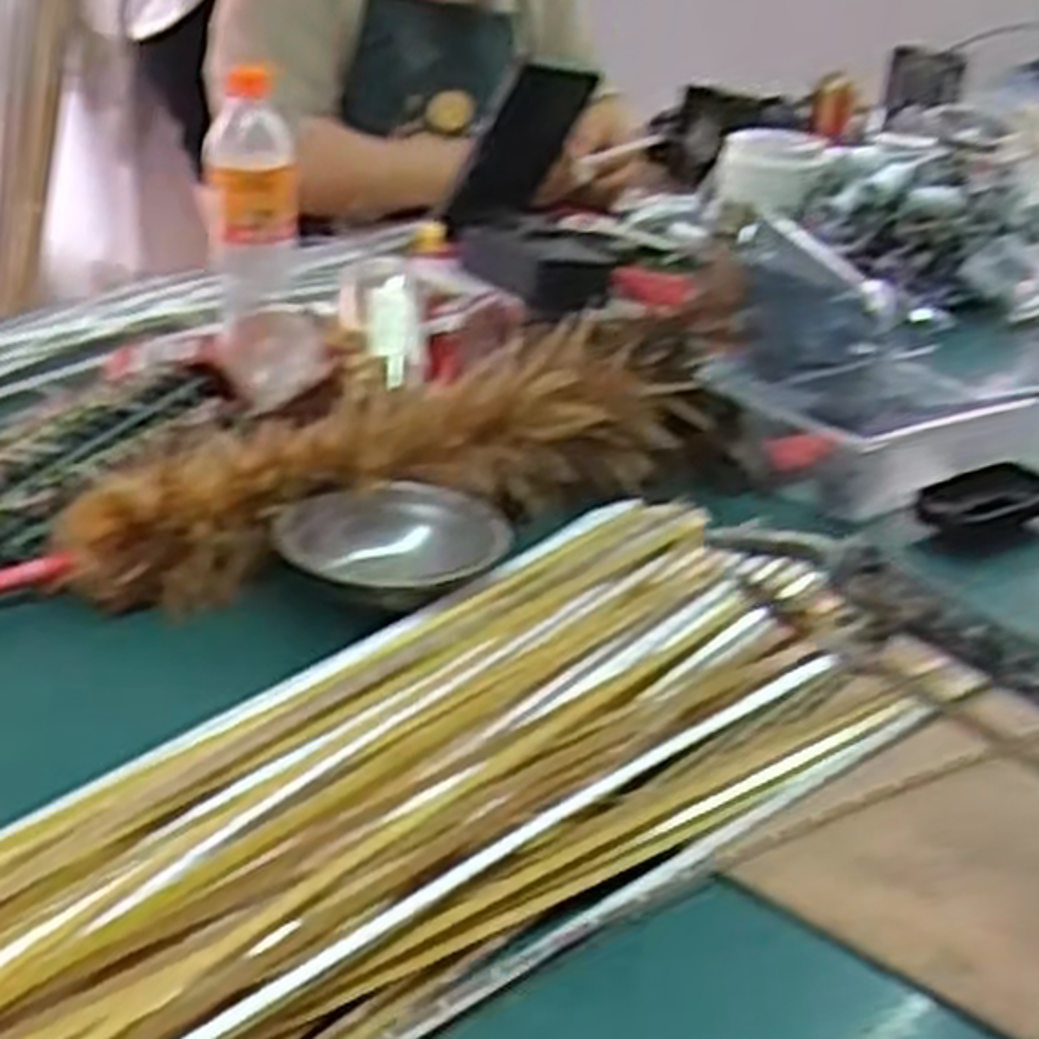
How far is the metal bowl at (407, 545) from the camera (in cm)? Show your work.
Edge pixels: (286, 563), (508, 519)
True size ≈ 13.2 cm
Apparent size = √((508 - 286)² + (563 - 519)²) = 226 px
Focal length ≈ 1390 px
Depth = focal length × true size / apparent size = 1390 × 13.2 / 226 = 81.2 cm
